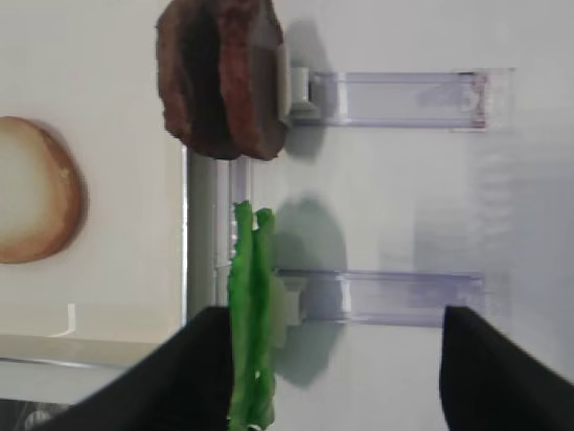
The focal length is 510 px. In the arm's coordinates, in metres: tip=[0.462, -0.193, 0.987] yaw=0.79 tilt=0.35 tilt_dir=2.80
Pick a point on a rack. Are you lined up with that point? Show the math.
Rack: pixel (382, 296)
Spot straight below the gripper: (383, 253)
Offset right in the picture ≈ 0.000 m
Offset up in the picture ≈ -0.028 m
Picture right, in the arm's axes = (cos(yaw), sin(yaw)) = (cos(0.79), sin(0.79)) = (0.704, 0.710)
Picture up, in the arm's axes = (-sin(yaw), cos(yaw)) = (-0.710, 0.704)
Move = offset right × picture right + offset up × picture up = 0.000 × (0.704, 0.710) + (-0.028) × (-0.710, 0.704) = (0.020, -0.020) m
Target = tip + move = (0.462, -0.193) + (0.020, -0.020) = (0.482, -0.213) m
Distance to move = √(0.020² + (-0.020)²) = 0.028 m
Lined up (within 0.02 m)? 0.028 ≥ 0.02, so no
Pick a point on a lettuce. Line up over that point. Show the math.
Lettuce: pixel (251, 313)
Spot straight below the gripper: (383, 253)
Offset right in the picture ≈ -0.055 m
Offset up in the picture ≈ -0.020 m
Picture right, in the arm's axes = (cos(yaw), sin(yaw)) = (cos(0.79), sin(0.79)) = (0.704, 0.710)
Picture up, in the arm's axes = (-sin(yaw), cos(yaw)) = (-0.710, 0.704)
Move = offset right × picture right + offset up × picture up = -0.055 × (0.704, 0.710) + (-0.020) × (-0.710, 0.704) = (-0.025, -0.053) m
Target = tip + move = (0.462, -0.193) + (-0.025, -0.053) = (0.437, -0.246) m
Distance to move = √((-0.025)² + (-0.053)²) = 0.059 m
Lined up to begin with (within 0.02 m)? 0.059 ≥ 0.02, so no
